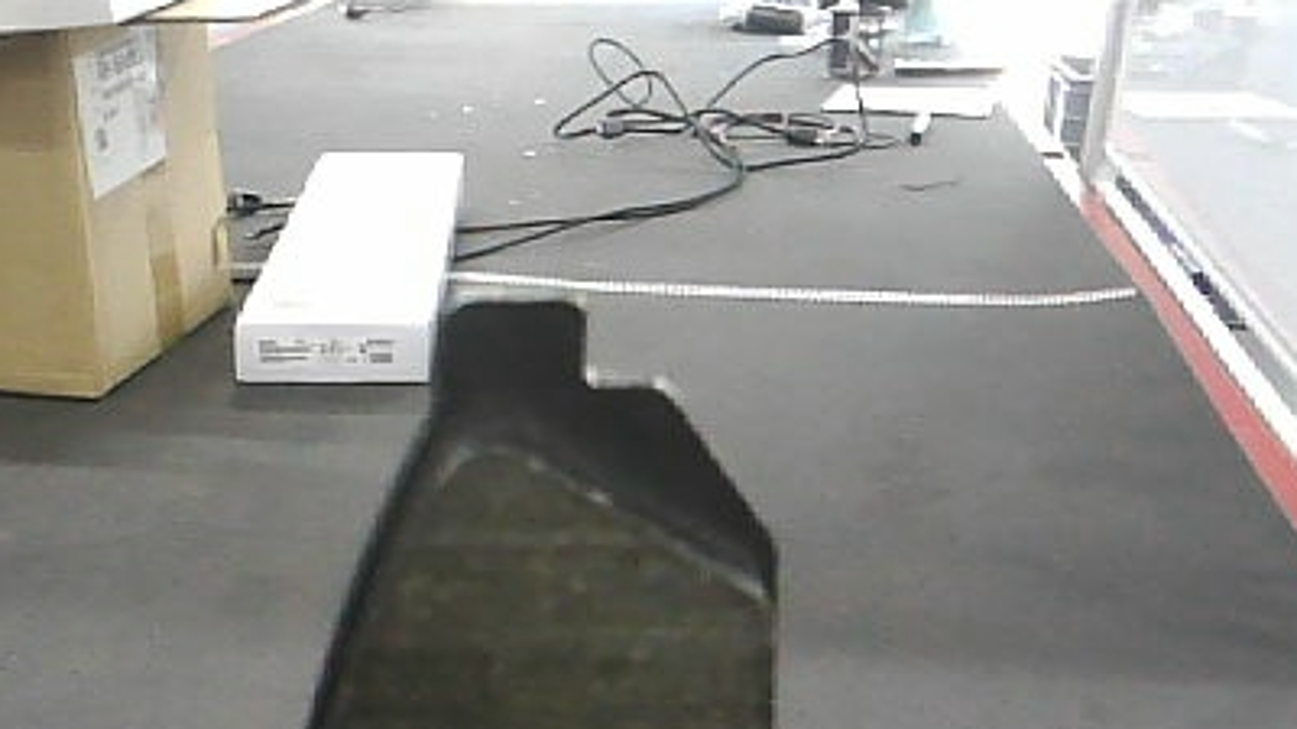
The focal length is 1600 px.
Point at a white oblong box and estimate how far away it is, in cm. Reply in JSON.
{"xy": [355, 267], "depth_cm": 121.6}
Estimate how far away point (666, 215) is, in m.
1.565
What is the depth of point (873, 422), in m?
1.054
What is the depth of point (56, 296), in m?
1.063
